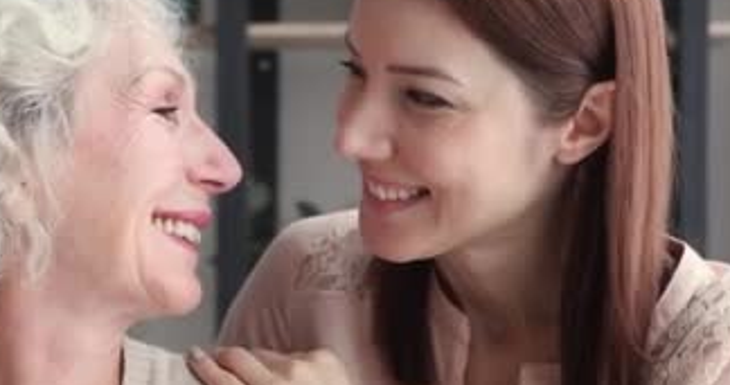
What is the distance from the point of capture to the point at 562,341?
1523 mm

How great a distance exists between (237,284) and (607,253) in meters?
1.33

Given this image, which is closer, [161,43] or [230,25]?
[161,43]

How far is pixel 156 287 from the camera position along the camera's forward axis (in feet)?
4.26

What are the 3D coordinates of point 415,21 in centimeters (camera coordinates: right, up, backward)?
(4, 15, -142)

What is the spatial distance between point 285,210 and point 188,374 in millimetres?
1866

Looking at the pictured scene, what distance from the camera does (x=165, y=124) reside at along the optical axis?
1.33 meters

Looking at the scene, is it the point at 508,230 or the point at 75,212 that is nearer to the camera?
the point at 75,212

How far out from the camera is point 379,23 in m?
1.44

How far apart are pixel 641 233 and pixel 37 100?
551 millimetres

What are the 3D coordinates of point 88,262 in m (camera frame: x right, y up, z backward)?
(-0.22, -0.05, -1.29)

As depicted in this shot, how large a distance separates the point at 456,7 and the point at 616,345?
0.33 meters

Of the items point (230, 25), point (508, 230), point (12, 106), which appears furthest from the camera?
point (230, 25)

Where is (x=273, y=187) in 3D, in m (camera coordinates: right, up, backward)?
(-0.18, 0.01, -3.24)

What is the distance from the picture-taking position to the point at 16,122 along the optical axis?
4.18 feet

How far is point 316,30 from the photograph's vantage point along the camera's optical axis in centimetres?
281

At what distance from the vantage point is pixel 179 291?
131 cm

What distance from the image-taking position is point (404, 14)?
4.68 feet

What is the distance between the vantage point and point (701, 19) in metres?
2.66

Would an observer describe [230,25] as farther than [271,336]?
Yes

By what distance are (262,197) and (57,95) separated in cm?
187

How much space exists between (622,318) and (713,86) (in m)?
1.81

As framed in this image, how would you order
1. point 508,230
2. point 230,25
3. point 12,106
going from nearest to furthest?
point 12,106 → point 508,230 → point 230,25
